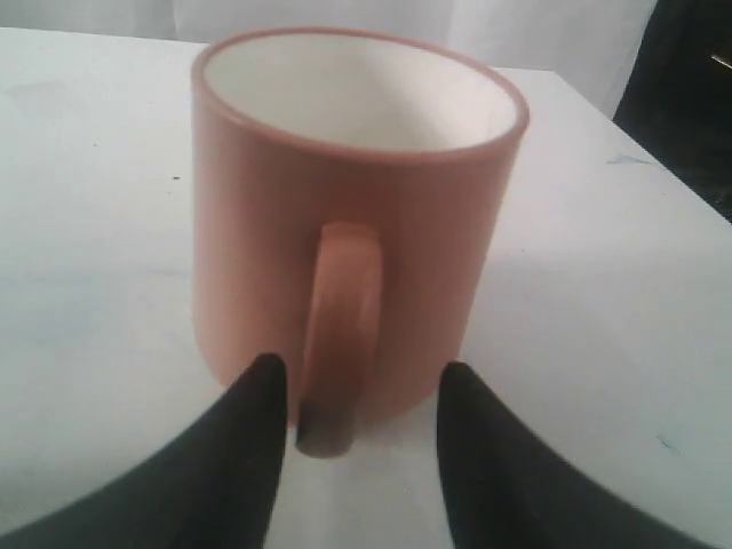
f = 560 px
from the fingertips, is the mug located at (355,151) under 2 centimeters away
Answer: Nope
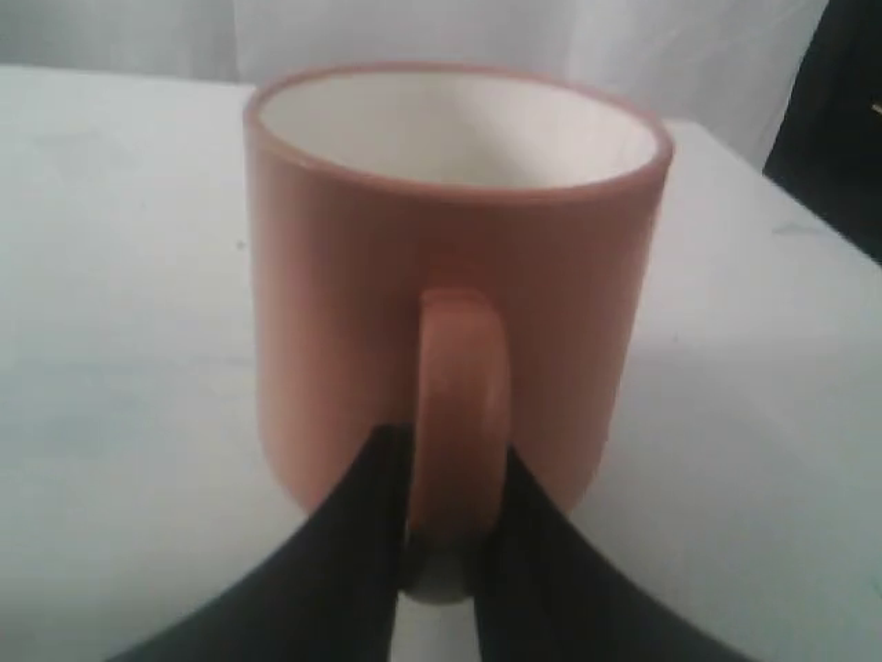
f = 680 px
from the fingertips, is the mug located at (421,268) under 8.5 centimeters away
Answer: Yep
